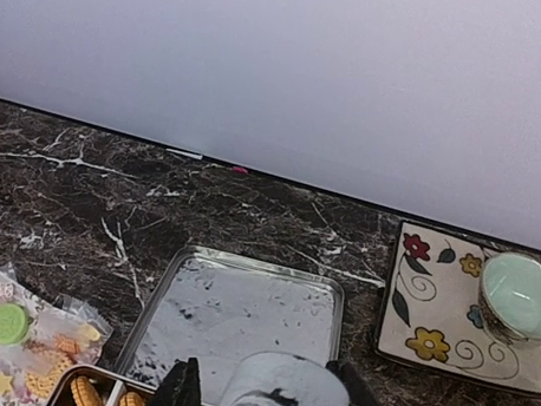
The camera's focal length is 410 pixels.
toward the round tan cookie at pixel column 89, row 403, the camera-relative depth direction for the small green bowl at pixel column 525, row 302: closer
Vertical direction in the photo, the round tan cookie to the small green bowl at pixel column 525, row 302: up.
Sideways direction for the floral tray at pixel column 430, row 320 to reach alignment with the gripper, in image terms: left.
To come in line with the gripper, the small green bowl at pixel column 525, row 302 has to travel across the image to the left.
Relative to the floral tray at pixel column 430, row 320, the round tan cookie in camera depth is closer.
